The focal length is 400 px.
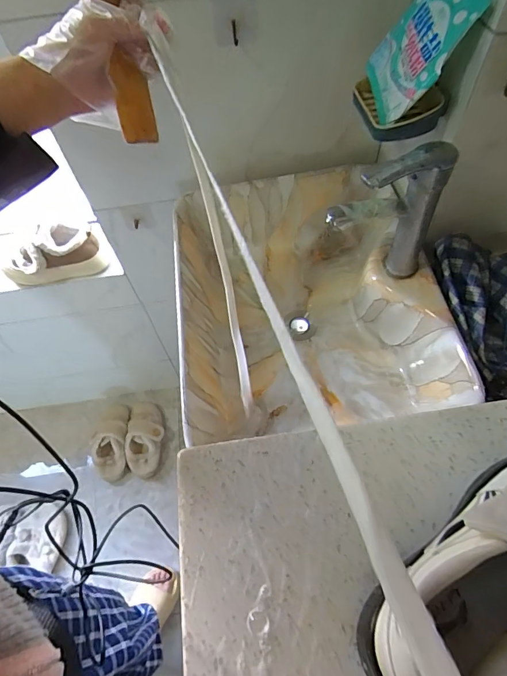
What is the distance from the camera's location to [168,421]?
1.366m

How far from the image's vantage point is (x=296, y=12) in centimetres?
53.6

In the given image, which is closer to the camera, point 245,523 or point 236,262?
point 245,523

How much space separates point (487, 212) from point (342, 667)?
603 mm

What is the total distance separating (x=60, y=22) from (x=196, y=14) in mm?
256

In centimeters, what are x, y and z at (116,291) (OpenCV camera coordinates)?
(-32.6, -11.2, 96.4)

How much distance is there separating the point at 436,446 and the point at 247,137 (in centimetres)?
56.1

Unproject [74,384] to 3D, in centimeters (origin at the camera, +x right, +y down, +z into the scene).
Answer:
(-57.8, 14.9, 130.2)

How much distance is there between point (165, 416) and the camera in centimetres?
135.9

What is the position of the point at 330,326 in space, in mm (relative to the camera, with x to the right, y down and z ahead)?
(129, -20, 674)

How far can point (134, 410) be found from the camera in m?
1.356

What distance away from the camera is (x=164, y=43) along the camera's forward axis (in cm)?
34.4

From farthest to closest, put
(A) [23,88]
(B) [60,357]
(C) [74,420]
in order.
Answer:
(C) [74,420] → (B) [60,357] → (A) [23,88]

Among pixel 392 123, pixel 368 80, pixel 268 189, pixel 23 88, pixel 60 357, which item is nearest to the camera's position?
pixel 23 88

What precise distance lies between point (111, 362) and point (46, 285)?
36.9cm

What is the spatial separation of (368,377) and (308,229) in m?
0.306

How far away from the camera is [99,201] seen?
745mm

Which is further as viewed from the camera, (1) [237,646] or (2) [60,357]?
(2) [60,357]

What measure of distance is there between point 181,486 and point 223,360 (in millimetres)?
294

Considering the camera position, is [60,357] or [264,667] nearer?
[264,667]

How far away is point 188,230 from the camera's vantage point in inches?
27.74

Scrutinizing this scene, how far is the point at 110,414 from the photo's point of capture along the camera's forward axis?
1340 millimetres

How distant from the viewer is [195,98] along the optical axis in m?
0.618
